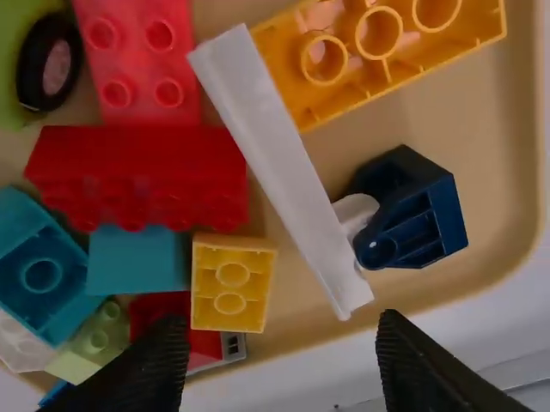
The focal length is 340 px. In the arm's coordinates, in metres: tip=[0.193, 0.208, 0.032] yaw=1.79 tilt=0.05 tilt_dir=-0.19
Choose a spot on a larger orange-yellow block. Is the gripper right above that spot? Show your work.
Larger orange-yellow block: pixel (370, 55)
Where the gripper would land: (285, 255)
Gap right in the image ≈ 0.024 m
Gap up in the image ≈ 0.068 m
Image right, in the arm's axes = (cos(yaw), sin(yaw)) = (cos(1.79), sin(1.79)) = (-0.217, 0.976)
Image up, in the arm's axes = (-sin(yaw), cos(yaw)) = (-0.976, -0.217)
Move = gap right × image right + gap up × image up = 0.024 × (-0.217, 0.976) + 0.068 × (-0.976, -0.217) = (-0.072, 0.009) m
Goal = tip + move = (0.193, 0.208) + (-0.072, 0.009) = (0.121, 0.217) m
Distance to move = √((-0.072)² + 0.009²) = 0.073 m
Lined up (within 0.02 m)? 0.073 ≥ 0.02, so no
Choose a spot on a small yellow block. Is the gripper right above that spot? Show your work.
Small yellow block: pixel (232, 283)
Where the gripper would land: (285, 255)
Gap right in the image ≈ -0.021 m
Gap up in the image ≈ -0.012 m
Image right, in the arm's axes = (cos(yaw), sin(yaw)) = (cos(1.79), sin(1.79)) = (-0.217, 0.976)
Image up, in the arm's axes = (-sin(yaw), cos(yaw)) = (-0.976, -0.217)
Move = gap right × image right + gap up × image up = -0.021 × (-0.217, 0.976) + (-0.012) × (-0.976, -0.217) = (0.016, -0.018) m
Goal = tip + move = (0.193, 0.208) + (0.016, -0.018) = (0.209, 0.190) m
Distance to move = √(0.016² + (-0.018)²) = 0.024 m
Lined up (within 0.02 m)? 0.024 ≥ 0.02, so no
